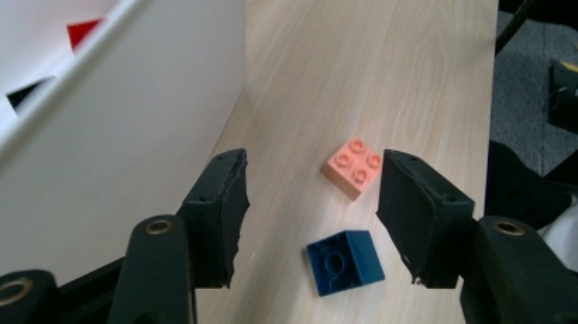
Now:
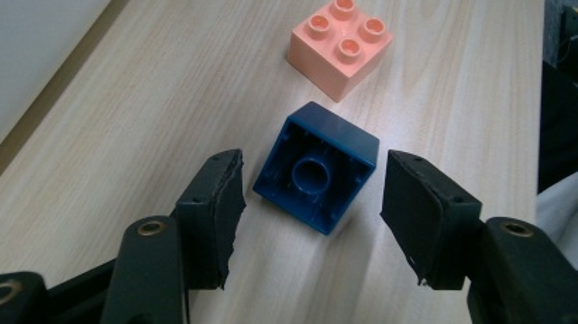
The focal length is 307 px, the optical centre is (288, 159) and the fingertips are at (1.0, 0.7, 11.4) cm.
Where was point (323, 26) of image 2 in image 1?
[345, 160]
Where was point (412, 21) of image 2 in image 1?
[400, 142]
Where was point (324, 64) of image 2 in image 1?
[346, 182]
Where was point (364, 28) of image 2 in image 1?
[369, 161]
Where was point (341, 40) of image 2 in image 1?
[356, 169]
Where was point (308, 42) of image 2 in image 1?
[336, 169]
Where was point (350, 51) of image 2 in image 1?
[361, 175]
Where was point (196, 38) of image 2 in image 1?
[265, 159]
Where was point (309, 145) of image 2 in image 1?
[334, 244]
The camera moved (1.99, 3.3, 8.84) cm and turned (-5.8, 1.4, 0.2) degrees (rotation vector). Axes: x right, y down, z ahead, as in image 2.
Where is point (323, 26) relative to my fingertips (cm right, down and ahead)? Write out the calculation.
Same point in image 1: (345, 160)
Lens distortion: small
With the camera's turn undone = (345, 160) rotated by (5.8, -1.4, -0.2) degrees = (337, 129)
Parallax in y = 129 - 26 = 103 px
Pixels from centre = 129 - 159 = -30 px
Depth = (focal length · move down - pixels from centre · move ahead) / parallax = (307 · 3.3 - (-30) · 8.84) / 103 = (1013.1 - (-265.2)) / 103 = 1278.3 / 103 = 12.4 cm
Right of the camera = (x - centre x) · depth / focal length = (323 - 288) · 12.4 / 307 = 1.4 cm
Down from the camera = (y - centre y) · depth / focal length = (26 - 159) · 12.4 / 307 = -5.4 cm
Offset = (right, down, depth) - fingertips = (1.4, -5.4, 12.4) - (1.0, 0.7, 11.4) = (0.4, -6.1, 1.0) cm
If I closed now, would that point be between the fingertips? no
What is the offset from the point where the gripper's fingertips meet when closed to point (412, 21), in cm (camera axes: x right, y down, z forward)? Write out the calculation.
Same point in image 1: (400, 142)
Lens distortion: small
With the camera's turn undone = (400, 142) rotated by (5.8, -1.4, -0.2) degrees = (393, 110)
Parallax in y = 110 - 21 = 89 px
Pixels from centre = 110 - 159 = -49 px
Depth = (focal length · move down - pixels from centre · move ahead) / parallax = (307 · 3.3 - (-49) · 8.84) / 89 = (1013.1 - (-433.16)) / 89 = 1446.26 / 89 = 16.3 cm
Right of the camera = (x - centre x) · depth / focal length = (412 - 288) · 16.3 / 307 = 6.6 cm
Down from the camera = (y - centre y) · depth / focal length = (21 - 159) · 16.3 / 307 = -7.3 cm
Offset = (right, down, depth) - fingertips = (6.6, -7.3, 16.3) - (1.0, 0.7, 11.4) = (5.6, -8.0, 4.9) cm
If I closed now, would that point be between the fingertips? no
